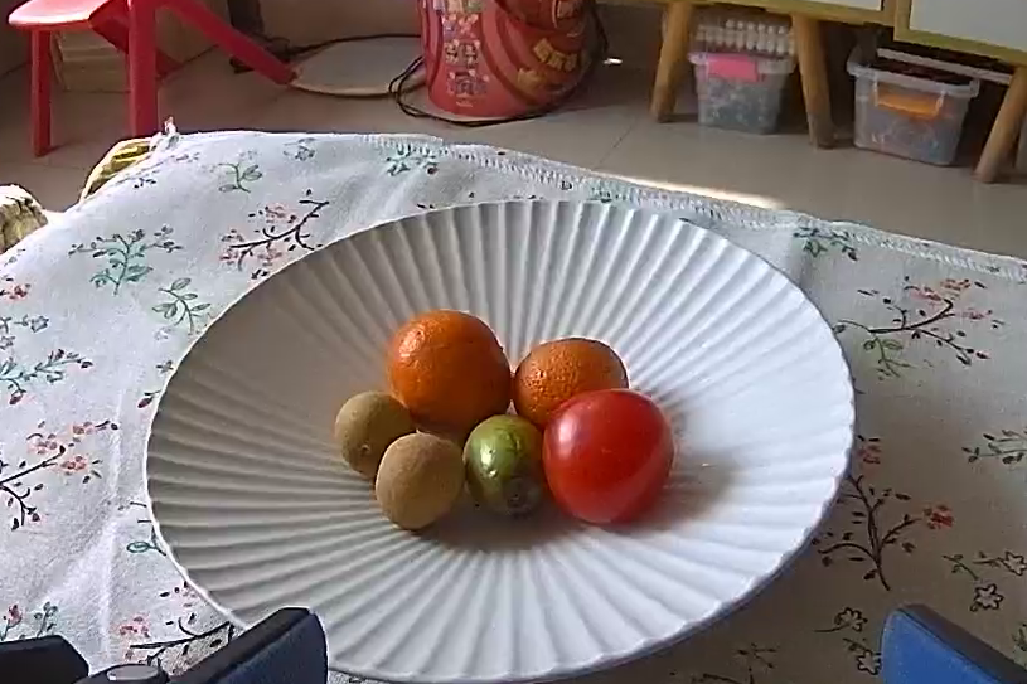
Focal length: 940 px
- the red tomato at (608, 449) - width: 3.5 centimetres
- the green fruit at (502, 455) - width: 2.2 centimetres
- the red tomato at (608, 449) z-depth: 25.0 centimetres
